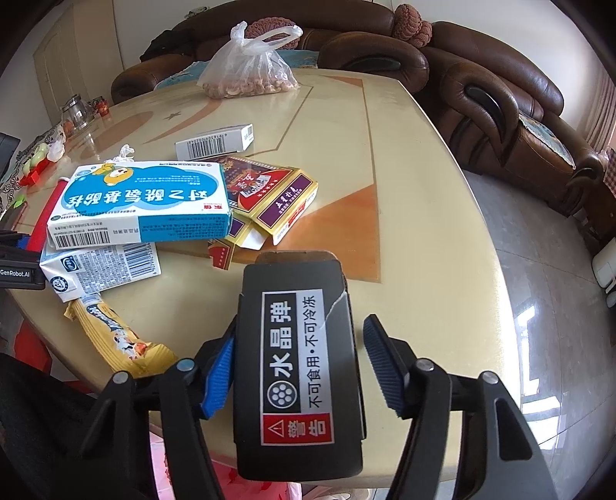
Looking at this photo, is pixel [353, 132] farther from the camera than the yellow wrapper?
Yep.
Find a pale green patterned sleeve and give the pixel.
I can't find the pale green patterned sleeve in this picture.
Locate the black box with one point.
[298, 369]
Tell me if the blue-and-white carton @ [143, 200] is beyond 0.2 meters from the camera.
Nope.
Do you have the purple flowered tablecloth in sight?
Nope.
